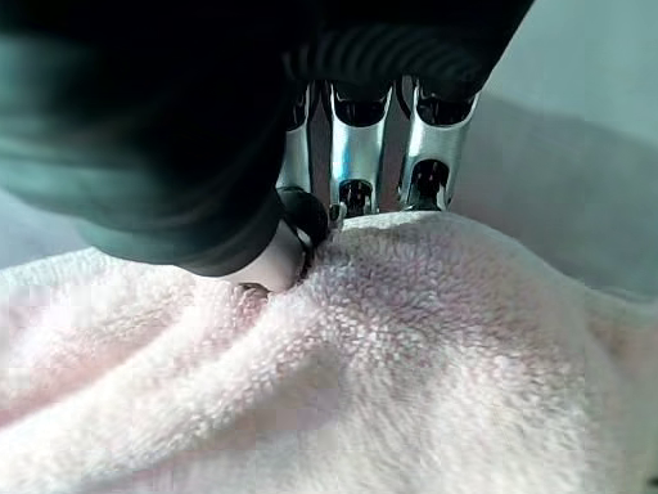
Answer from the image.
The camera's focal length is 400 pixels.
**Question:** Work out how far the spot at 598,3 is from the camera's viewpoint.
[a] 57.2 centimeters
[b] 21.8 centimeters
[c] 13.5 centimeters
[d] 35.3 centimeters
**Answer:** [c] 13.5 centimeters

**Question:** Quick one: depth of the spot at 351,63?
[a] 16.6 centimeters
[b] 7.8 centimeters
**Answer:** [b] 7.8 centimeters

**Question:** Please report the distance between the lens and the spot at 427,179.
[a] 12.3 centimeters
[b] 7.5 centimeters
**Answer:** [a] 12.3 centimeters

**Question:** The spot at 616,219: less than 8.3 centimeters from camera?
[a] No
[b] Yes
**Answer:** [a] No

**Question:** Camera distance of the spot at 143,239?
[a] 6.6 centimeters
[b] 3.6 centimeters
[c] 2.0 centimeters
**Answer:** [a] 6.6 centimeters

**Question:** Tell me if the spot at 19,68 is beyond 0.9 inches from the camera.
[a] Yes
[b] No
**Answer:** [a] Yes

